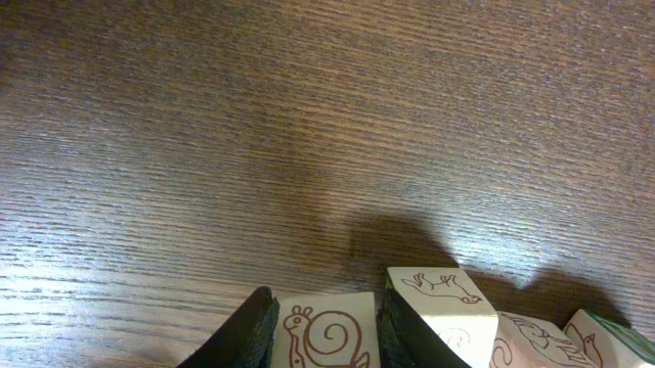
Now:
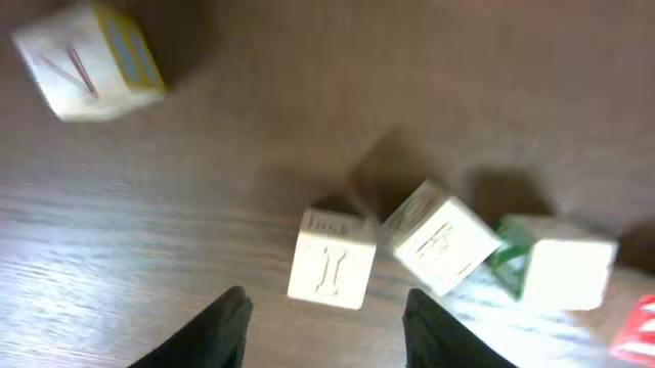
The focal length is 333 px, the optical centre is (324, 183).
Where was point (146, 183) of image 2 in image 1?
out of view
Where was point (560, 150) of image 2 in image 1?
[453, 190]
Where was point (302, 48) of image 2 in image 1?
[119, 75]
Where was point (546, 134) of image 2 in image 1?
[434, 171]
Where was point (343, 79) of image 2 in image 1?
[176, 112]
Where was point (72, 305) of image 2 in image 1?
out of view
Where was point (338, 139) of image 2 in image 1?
[181, 185]
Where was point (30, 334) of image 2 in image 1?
out of view
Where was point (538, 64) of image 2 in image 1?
[419, 88]
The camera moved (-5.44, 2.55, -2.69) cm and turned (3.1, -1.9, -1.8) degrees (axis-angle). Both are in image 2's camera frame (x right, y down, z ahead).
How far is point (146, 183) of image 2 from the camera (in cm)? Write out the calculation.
Same point in image 1: out of view, so can't triangulate
Depth ≈ 15.5 cm
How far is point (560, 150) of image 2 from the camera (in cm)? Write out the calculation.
Same point in image 1: (453, 190)
Lens distortion: small
Corrected for the turn = (453, 190) rotated by (-3.1, 1.9, 1.8) degrees = (466, 213)
Parallax in x = 466 - 560 = -94 px
Pixels from centre = 466 - 324 = 142 px
Depth = (focal length * move right - pixels from centre * move ahead) / parallax = (333 * (-5.44) - 142 * (-2.69)) / (-94) = (-1811.52 - (-381.98)) / (-94) = -1429.54 / (-94) = 15.2 cm
